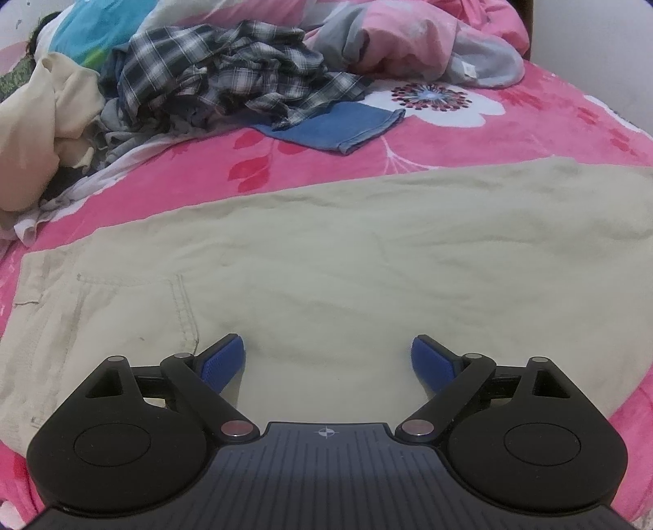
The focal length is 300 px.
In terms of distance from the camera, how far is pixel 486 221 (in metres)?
0.193

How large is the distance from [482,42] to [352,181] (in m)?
0.499

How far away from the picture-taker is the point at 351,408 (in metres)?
0.126

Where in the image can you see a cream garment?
[41, 118]

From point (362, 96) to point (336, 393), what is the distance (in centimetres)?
43.2

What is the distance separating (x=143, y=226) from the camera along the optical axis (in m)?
0.226

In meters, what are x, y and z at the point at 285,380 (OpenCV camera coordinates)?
(-0.020, 0.054, 0.141)

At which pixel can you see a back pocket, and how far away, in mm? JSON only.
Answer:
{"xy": [135, 310], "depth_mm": 177}

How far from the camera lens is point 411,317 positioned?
0.511 feet

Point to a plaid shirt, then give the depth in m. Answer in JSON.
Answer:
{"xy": [229, 69], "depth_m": 0.341}

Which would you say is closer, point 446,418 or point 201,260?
point 446,418

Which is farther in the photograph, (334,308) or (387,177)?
(387,177)

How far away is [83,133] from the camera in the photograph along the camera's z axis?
0.343 metres

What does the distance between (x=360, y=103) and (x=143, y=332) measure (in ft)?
1.315

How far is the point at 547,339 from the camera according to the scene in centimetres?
13.1

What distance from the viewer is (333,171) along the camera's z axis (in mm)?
295

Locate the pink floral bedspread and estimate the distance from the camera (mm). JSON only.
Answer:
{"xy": [531, 135], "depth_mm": 319}

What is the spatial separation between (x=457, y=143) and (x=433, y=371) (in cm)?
28.6

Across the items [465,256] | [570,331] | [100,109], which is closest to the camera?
[570,331]

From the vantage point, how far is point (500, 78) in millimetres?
441

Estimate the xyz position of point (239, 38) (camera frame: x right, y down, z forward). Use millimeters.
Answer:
(-131, -343, 347)
